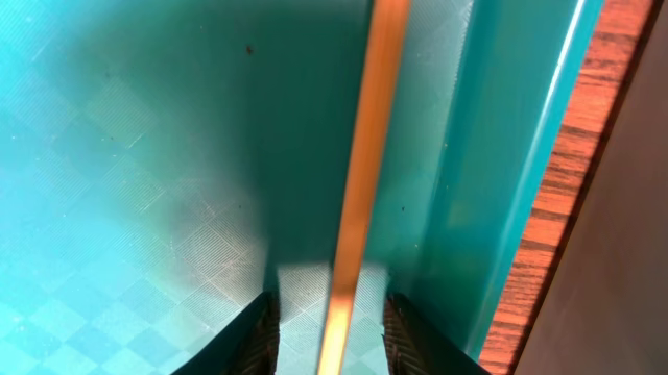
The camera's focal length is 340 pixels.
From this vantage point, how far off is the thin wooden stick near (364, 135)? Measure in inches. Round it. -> Its depth is about 3 inches.
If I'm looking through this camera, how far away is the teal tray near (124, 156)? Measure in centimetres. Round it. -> Approximately 8 centimetres.
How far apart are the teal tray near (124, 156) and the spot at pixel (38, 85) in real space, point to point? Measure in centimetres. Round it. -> Approximately 2 centimetres.
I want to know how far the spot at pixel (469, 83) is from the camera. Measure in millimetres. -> Approximately 72 millimetres.
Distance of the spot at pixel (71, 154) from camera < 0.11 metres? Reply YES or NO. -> YES
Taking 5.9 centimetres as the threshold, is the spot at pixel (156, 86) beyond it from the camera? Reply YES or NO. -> YES
